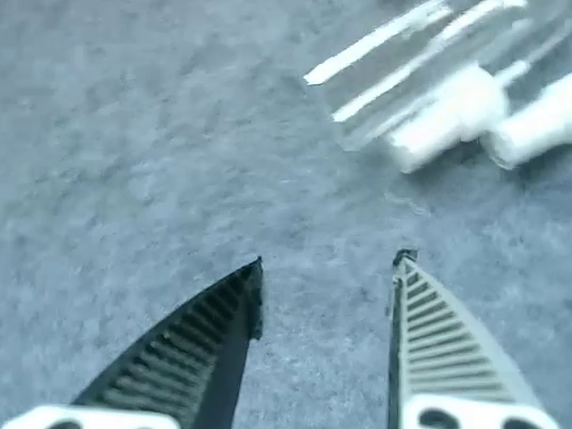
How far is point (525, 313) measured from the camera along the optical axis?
0.597 feet

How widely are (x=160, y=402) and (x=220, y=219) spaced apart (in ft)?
0.41

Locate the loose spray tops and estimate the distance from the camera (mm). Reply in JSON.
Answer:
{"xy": [504, 121], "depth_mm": 170}

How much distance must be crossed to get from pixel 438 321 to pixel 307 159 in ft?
0.35

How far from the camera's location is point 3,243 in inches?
8.86

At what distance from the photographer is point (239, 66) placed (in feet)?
0.66

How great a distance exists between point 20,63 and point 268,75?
0.12 m

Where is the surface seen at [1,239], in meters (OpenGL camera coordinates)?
(-0.131, -0.012, -0.225)

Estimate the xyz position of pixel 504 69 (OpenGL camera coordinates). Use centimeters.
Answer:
(8.3, 5.5, -18.2)

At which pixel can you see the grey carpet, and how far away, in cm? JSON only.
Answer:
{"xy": [109, 105], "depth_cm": 21.4}

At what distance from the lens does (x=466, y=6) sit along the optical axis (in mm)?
185

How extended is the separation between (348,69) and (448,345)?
12.9 cm

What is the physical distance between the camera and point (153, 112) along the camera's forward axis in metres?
0.21

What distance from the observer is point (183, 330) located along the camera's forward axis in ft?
0.34

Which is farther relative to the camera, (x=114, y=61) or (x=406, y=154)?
(x=114, y=61)

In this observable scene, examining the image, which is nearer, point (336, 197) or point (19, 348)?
point (336, 197)

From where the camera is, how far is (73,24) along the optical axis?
0.22 meters

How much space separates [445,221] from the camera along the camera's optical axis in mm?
187
